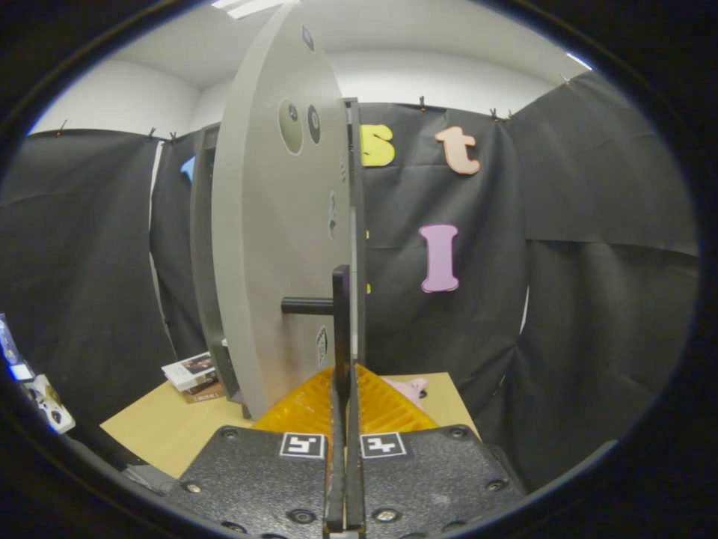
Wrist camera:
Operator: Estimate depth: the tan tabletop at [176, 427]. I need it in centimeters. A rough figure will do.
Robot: 44 cm from the camera.
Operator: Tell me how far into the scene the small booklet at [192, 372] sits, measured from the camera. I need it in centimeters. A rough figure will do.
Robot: Its depth is about 63 cm.
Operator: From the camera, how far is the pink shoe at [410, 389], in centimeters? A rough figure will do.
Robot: It's about 68 cm away.
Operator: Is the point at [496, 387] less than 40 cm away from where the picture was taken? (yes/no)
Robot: no
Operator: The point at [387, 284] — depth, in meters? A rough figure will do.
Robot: The depth is 1.00 m.
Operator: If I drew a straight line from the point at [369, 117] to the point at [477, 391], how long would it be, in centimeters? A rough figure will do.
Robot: approx 166 cm
